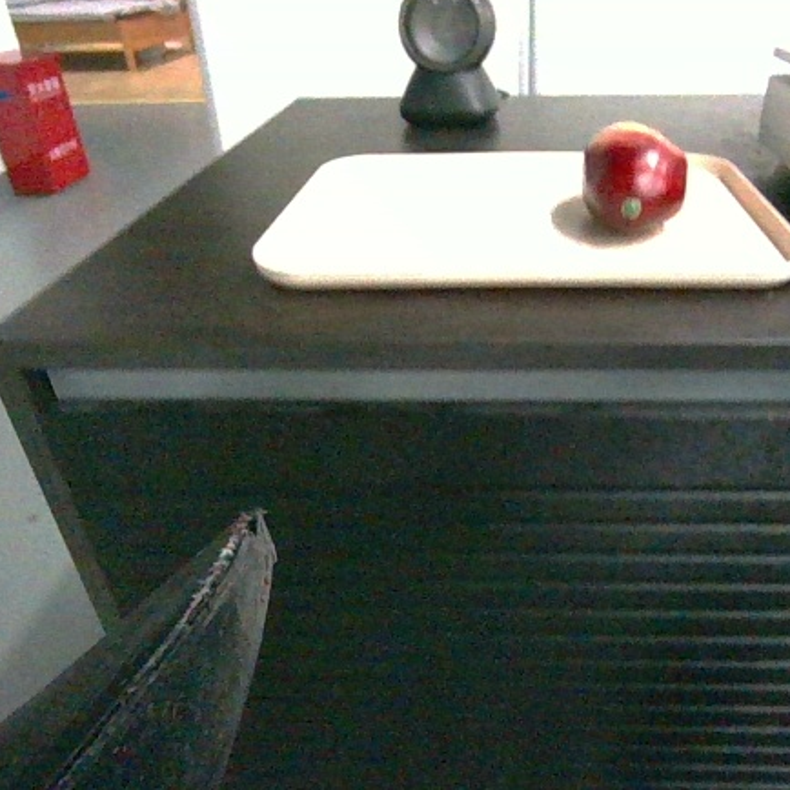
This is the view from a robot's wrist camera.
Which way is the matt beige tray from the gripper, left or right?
Hmm, left.
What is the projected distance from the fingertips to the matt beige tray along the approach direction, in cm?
38.2cm from the fingertips.
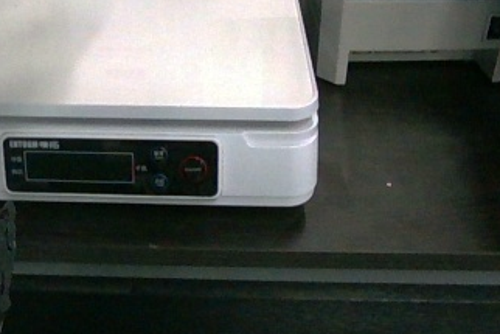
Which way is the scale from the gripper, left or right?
Hmm, left.
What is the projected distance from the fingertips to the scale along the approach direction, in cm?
29.4cm from the fingertips.
